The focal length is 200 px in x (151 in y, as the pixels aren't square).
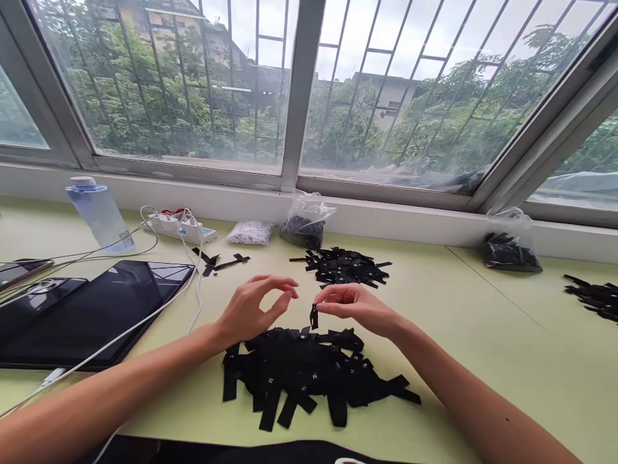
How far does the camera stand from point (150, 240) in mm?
548

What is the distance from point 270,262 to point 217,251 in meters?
0.146

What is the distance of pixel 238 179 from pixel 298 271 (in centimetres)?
48.2

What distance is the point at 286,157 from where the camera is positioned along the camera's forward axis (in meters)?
0.607

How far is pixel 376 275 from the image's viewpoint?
20.11 inches

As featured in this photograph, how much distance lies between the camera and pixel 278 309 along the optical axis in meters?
0.278

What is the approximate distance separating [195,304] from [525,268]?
892 millimetres

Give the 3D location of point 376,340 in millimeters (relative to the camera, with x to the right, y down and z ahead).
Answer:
(110, 236, 344)

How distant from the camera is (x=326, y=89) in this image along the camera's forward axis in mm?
4883

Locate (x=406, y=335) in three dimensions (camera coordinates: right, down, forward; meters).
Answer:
(0.135, 0.190, 0.289)

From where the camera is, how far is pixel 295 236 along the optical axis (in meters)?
0.543

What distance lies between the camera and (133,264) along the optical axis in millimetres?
521

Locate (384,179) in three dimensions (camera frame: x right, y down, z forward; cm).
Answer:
(32.1, -29.6, 86.9)

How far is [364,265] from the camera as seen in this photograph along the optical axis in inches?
20.55

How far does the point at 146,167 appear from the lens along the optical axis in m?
0.662
